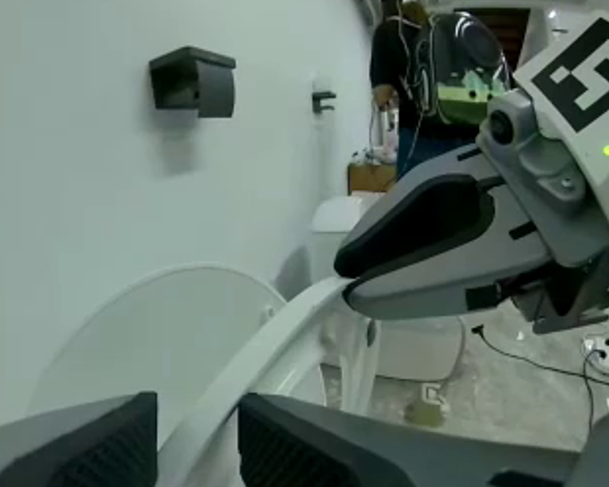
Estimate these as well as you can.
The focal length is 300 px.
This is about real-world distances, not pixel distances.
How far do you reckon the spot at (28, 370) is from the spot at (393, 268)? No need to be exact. About 493 mm.
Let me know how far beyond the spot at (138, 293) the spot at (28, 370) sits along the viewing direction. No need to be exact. By about 112 mm.
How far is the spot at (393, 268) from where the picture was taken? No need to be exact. Roughly 151 mm from the viewpoint.
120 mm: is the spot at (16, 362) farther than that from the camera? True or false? True.
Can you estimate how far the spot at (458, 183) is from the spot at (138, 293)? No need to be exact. About 211 mm apart.
